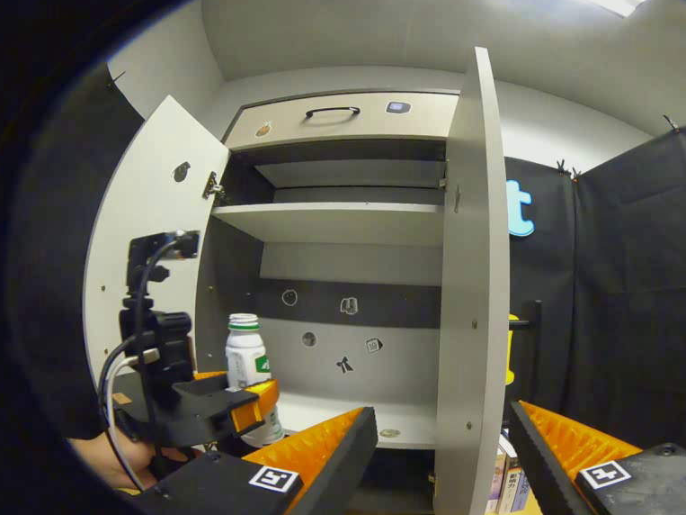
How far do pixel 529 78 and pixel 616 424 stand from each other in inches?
123.20

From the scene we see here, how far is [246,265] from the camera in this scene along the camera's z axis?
2.419 ft

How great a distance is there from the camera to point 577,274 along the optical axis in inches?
33.16

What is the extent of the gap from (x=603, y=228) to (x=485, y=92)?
3.271 feet

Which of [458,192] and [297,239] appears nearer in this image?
[458,192]

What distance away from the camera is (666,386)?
31.4 cm

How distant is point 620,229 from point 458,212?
891mm

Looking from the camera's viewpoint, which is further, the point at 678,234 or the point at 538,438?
the point at 678,234

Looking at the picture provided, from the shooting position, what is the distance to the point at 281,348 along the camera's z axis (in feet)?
2.474

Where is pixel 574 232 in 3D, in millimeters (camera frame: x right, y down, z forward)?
(936, -140, 904)

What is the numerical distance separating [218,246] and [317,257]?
283mm

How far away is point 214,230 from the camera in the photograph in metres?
0.583

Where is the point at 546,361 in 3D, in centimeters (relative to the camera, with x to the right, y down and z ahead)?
(72.9, 44.5, 80.2)

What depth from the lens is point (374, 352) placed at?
701 mm

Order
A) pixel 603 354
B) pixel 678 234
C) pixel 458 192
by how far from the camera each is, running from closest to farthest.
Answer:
pixel 458 192
pixel 678 234
pixel 603 354

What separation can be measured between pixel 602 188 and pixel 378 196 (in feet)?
3.056

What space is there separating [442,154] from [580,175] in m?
0.996

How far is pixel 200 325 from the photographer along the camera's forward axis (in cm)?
52.5

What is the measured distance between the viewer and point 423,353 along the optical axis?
67.4 cm

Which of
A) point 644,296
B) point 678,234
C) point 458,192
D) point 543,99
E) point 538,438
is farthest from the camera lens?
point 543,99

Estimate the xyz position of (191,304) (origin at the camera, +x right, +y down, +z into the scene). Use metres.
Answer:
(-0.304, 0.092, 0.502)

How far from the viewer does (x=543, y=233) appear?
93.4cm

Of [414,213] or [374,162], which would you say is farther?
[374,162]
